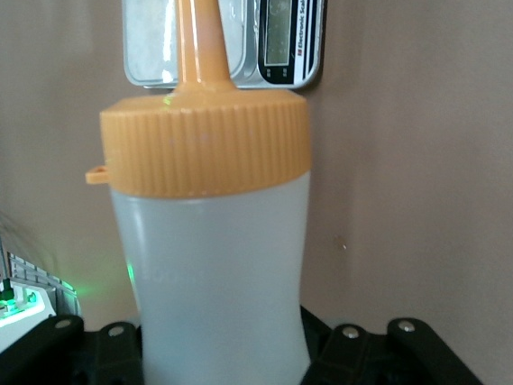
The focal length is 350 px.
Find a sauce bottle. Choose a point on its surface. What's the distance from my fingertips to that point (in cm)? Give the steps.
Where the fingertips would meet: at (246, 297), depth ≈ 16.4 cm
Sauce bottle: at (215, 287), depth ≈ 7.9 cm
Forward = object depth - fingertip depth = 7.9 - 16.4 = -8.5 cm
Right of the fingertips ≈ -0.1 cm
Down from the fingertips ≈ -3.3 cm
Straight-line distance = √(forward² + right² + down²) = √((-8.5)² + (-0.1)² + (-3.3)²) = 9.1 cm
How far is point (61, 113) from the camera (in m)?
0.479
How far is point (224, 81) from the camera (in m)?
0.084
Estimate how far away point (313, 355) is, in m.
0.095
